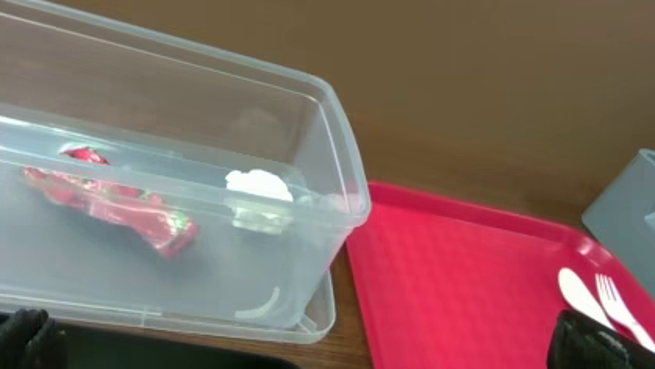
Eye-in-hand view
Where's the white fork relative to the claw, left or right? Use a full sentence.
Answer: The white fork lies to the gripper's right.
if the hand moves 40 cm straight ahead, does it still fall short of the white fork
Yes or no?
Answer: no
